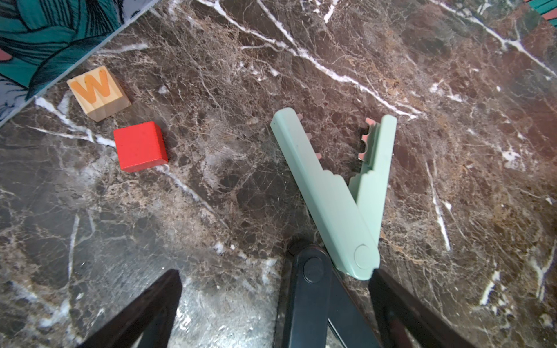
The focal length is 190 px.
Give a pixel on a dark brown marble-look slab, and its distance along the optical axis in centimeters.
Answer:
(211, 196), 16.5 centimeters

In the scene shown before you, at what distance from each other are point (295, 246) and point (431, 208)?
15.1cm

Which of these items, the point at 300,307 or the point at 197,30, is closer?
the point at 300,307

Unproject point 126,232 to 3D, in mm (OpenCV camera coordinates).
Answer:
(-113, 46, 150)

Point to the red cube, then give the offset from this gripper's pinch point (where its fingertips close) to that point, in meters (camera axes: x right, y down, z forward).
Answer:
(140, 146), offset (-0.102, -0.066, 0.054)

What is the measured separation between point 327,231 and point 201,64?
181mm

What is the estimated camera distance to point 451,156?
0.706ft

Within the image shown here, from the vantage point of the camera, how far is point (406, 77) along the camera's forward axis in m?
0.226

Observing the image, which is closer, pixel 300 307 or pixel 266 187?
pixel 300 307

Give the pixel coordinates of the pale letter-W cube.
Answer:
[98, 91]

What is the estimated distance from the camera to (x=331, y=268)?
14.3 cm

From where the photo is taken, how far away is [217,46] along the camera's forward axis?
193 mm

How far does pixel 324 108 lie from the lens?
0.658 ft

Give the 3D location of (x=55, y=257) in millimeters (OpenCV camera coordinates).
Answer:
(-156, 60, 139)

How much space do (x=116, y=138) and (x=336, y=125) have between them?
0.625 ft

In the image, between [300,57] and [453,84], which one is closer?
[300,57]

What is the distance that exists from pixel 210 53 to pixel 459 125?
28.4cm

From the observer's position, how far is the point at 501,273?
19.8 centimetres

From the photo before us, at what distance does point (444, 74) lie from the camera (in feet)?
0.776

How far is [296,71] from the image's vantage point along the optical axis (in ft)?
0.667
